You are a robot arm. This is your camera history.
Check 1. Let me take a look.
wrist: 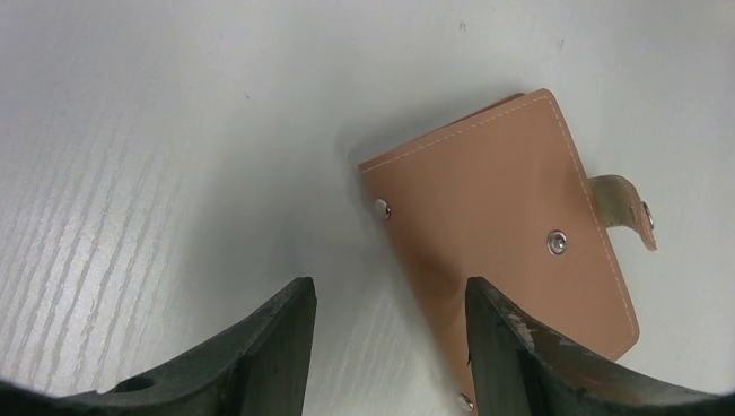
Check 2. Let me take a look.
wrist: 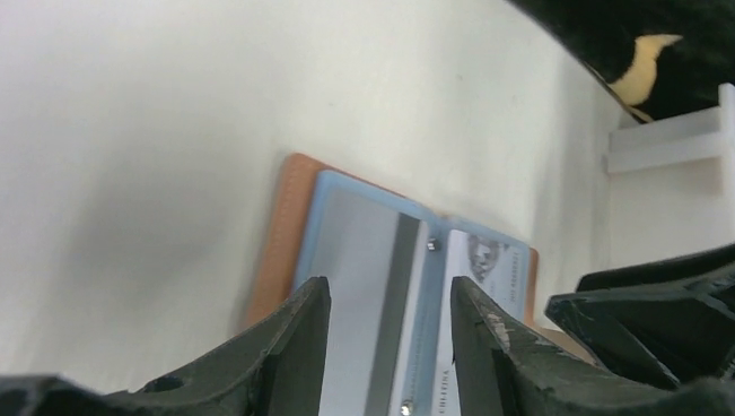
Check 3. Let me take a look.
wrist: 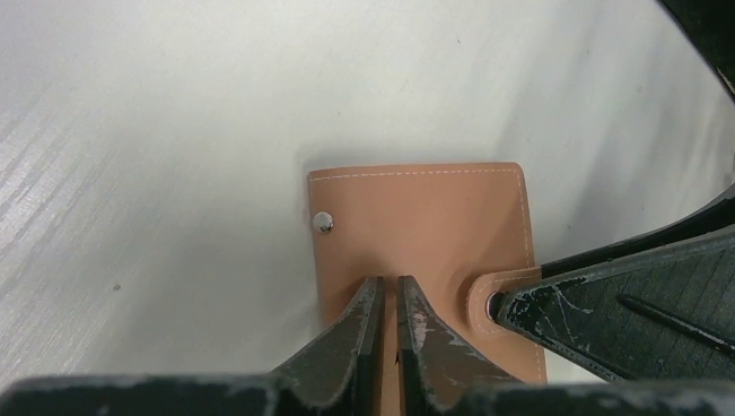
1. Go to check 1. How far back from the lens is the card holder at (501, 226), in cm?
16.1 cm
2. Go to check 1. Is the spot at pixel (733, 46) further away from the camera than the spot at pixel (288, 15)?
yes
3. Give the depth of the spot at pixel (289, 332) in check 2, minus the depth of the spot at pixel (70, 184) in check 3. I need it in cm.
-2.6 cm
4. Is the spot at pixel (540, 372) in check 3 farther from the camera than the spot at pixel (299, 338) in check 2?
yes
